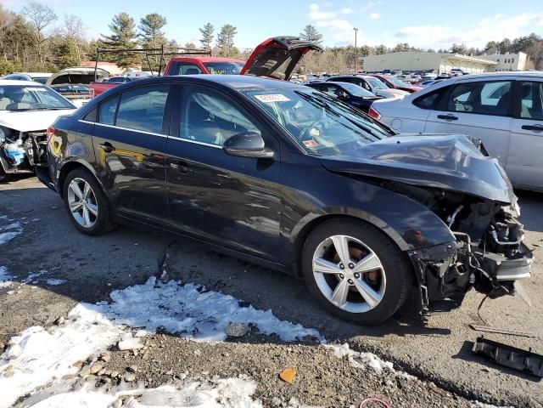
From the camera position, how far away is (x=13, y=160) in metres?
6.57

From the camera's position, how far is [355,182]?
9.20 ft

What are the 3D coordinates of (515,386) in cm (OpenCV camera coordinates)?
(134, 100, 236)

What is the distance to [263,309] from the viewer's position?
317 centimetres

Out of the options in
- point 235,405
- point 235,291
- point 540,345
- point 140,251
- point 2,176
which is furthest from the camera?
point 2,176

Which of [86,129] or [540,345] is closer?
[540,345]

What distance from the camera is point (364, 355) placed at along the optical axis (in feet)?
8.70

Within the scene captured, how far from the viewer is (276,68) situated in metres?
9.45

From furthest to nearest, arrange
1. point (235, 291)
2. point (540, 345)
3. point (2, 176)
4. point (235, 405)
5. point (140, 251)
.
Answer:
point (2, 176)
point (140, 251)
point (235, 291)
point (540, 345)
point (235, 405)

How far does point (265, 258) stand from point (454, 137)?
6.01 ft

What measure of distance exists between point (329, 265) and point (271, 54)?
7028mm

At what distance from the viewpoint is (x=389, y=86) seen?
20.2 meters

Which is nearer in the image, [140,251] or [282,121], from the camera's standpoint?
[282,121]

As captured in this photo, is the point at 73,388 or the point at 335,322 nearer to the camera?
the point at 73,388

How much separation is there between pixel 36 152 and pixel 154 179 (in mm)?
3662

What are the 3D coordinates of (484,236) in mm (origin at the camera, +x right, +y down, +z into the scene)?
(1373, 210, 2766)

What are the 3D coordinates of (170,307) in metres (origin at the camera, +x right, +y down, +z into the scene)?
(-0.76, 0.77, 3.21)

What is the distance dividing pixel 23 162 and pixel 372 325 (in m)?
6.04

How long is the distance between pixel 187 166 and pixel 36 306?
1547mm

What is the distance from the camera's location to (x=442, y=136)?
356cm

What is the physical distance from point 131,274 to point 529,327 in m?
3.08

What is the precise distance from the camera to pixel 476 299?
3266 mm

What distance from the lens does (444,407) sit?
2.23 metres
